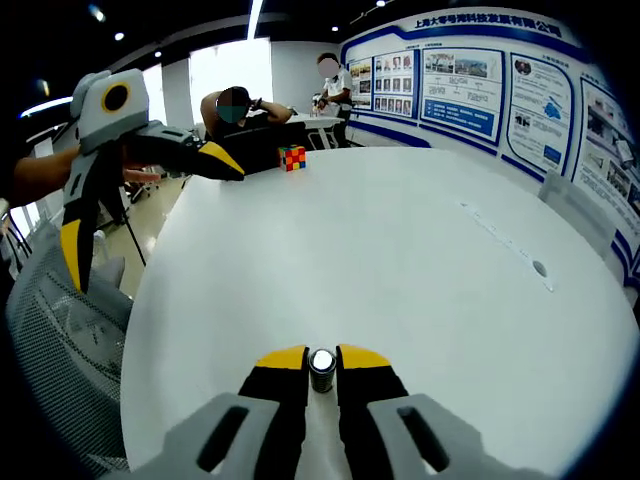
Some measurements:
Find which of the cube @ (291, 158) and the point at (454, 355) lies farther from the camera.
The cube @ (291, 158)

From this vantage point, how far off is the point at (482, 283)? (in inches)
8.1 in

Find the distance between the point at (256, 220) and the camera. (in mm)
323 mm

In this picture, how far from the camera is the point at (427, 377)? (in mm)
133 mm

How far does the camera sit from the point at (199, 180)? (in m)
0.517 m

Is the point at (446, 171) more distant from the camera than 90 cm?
No

